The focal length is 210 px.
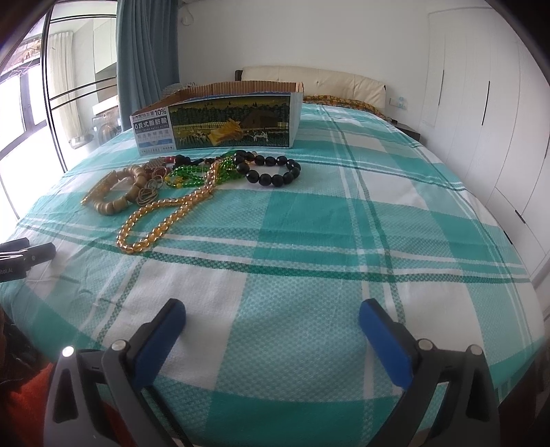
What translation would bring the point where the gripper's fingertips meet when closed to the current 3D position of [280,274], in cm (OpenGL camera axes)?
(0.5, 1.3, -0.3)

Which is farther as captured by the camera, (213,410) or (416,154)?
(416,154)

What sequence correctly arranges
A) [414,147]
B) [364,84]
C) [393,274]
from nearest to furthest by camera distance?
[393,274]
[414,147]
[364,84]

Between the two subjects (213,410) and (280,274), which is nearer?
(213,410)

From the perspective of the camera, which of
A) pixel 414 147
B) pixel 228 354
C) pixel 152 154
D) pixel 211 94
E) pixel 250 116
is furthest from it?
pixel 211 94

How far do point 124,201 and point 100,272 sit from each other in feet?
0.295

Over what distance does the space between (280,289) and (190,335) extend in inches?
2.35

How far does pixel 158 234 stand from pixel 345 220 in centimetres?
15.7

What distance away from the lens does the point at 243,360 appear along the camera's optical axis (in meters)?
0.092

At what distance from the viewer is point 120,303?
0.110m

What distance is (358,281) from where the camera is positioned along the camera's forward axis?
0.126m

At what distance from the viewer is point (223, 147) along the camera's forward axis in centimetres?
29.9

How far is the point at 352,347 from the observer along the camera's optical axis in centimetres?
9.5

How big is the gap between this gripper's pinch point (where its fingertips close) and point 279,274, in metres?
0.014

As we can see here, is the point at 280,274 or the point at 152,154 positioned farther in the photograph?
the point at 152,154

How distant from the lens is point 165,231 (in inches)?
6.37

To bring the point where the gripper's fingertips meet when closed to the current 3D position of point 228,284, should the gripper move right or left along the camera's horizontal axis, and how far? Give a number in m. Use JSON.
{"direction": "left", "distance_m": 0.028}

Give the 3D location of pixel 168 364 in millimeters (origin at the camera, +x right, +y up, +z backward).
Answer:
(-53, -66, -87)

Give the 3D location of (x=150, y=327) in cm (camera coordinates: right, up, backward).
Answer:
(-5.2, -3.9, -7.4)

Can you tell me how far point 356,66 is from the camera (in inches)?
67.23

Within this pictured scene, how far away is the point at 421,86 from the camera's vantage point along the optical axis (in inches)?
65.06

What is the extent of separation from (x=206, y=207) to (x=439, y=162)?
1.408 ft

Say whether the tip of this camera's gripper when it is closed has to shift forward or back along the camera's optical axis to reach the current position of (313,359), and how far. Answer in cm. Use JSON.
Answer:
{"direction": "back", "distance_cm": 3.8}

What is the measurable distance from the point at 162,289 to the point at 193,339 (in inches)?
1.66

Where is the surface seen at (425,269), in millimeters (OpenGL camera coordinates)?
(118, -24, -130)

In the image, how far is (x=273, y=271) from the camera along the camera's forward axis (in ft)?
0.442

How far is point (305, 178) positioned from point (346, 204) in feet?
0.194
